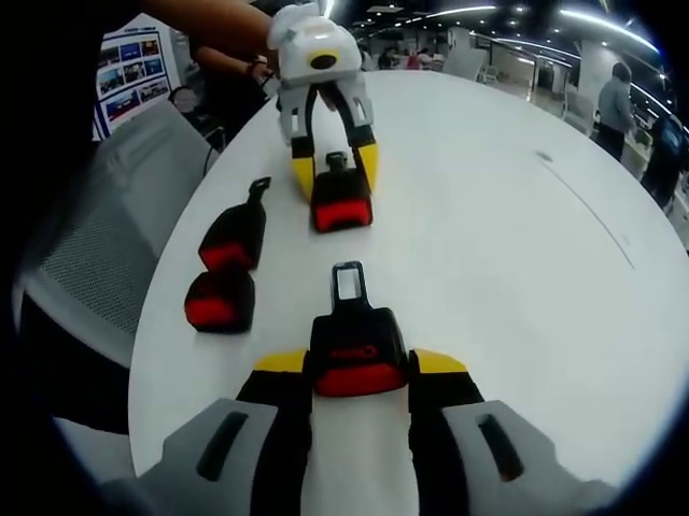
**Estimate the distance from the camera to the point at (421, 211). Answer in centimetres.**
I'd estimate 20.5 centimeters.

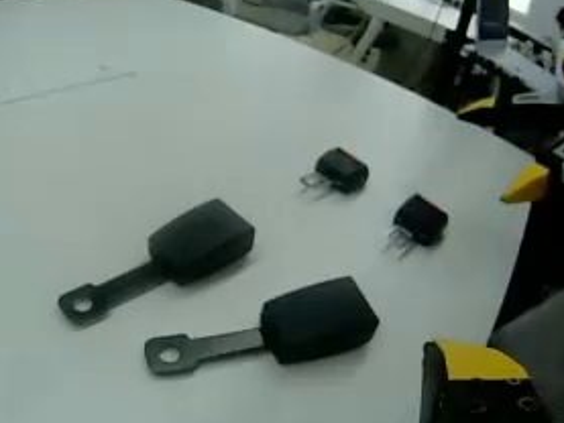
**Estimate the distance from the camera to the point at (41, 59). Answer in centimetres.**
I'd estimate 54.6 centimeters.

